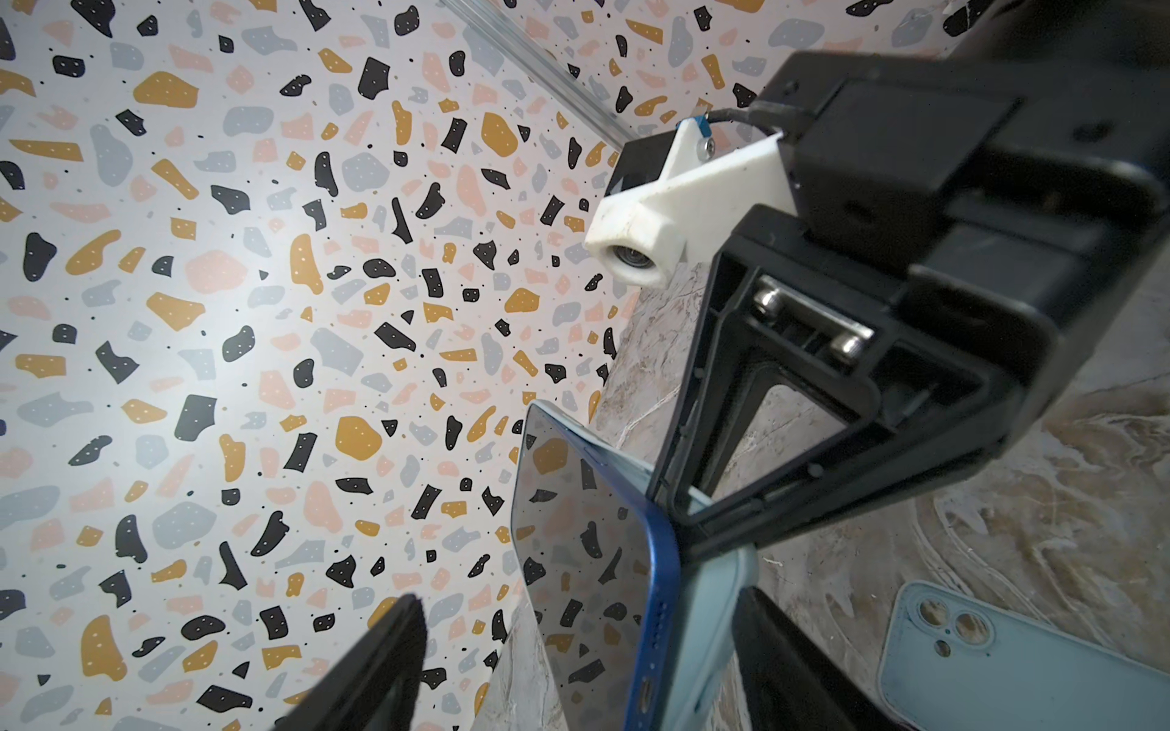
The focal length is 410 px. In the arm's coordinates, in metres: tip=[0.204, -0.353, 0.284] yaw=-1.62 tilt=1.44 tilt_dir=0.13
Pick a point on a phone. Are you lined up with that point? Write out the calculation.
Phone: at (591, 534)
Where the gripper would land, going straight down: (626, 640)
Offset right in the picture ≈ -0.005 m
Offset up in the picture ≈ 0.028 m
Picture right, in the arm's axes = (cos(yaw), sin(yaw)) = (cos(-1.62), sin(-1.62)) = (-0.049, -0.999)
Picture up, in the arm's axes = (-sin(yaw), cos(yaw)) = (0.999, -0.049)
Move = offset right × picture right + offset up × picture up = -0.005 × (-0.049, -0.999) + 0.028 × (0.999, -0.049) = (0.028, 0.004) m
New position = tip + move = (0.204, -0.353) + (0.028, 0.004) = (0.232, -0.349) m
Distance to move = √(0.028² + 0.004²) = 0.028 m
Lined up (within 0.02 m)? 0.028 ≥ 0.02, so no
